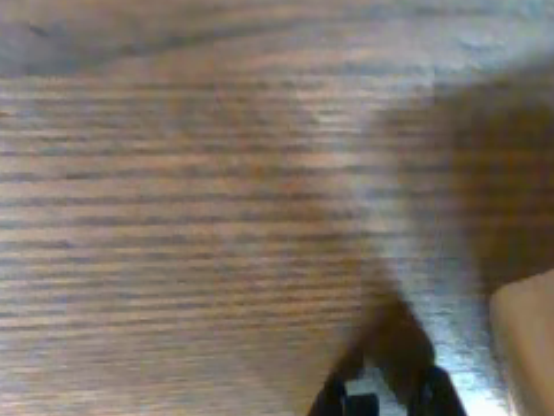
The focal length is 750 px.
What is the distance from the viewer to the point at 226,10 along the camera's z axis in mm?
66

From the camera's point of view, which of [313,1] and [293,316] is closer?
[313,1]

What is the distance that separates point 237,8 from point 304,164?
0.71 inches

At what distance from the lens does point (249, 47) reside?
0.069 metres

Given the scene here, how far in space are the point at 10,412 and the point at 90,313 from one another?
0.018 meters

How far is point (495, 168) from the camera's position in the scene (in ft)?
0.258

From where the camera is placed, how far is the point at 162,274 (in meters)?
0.083

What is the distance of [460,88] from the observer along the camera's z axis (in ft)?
0.238

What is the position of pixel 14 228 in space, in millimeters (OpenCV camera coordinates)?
(-26, 2, 78)

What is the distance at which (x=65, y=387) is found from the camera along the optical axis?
0.301 feet

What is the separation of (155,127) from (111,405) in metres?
0.039

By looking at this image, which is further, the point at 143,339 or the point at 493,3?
the point at 143,339

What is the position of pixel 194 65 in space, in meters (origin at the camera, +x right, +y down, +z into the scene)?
(-0.007, -0.013, 0.069)

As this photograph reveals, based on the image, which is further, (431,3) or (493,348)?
(493,348)

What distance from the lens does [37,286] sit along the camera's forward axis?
8.3cm

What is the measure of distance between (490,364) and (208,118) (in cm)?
5.1

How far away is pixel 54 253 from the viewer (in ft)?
0.264

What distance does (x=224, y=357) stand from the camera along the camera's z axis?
3.60 inches

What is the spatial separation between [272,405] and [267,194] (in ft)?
0.107

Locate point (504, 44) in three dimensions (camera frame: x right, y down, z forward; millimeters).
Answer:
(22, -16, 70)
